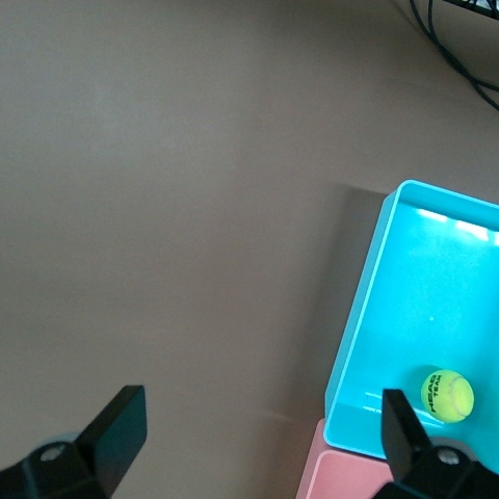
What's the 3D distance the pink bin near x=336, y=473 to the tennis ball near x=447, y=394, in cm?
19.5 centimeters
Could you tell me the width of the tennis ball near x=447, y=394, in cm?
6.3 centimeters
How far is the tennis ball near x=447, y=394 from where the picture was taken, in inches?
19.6 inches
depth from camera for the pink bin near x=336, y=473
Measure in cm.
55.6 centimeters
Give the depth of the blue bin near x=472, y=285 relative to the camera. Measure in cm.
54.9 centimeters
